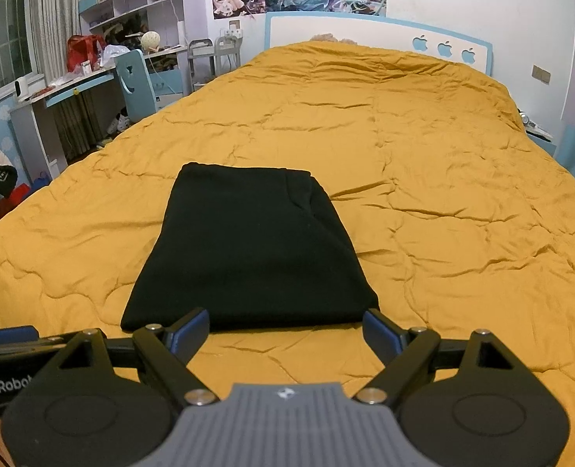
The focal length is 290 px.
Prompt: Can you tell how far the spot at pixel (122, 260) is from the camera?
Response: 0.38 metres.

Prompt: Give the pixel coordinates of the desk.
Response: (57, 98)

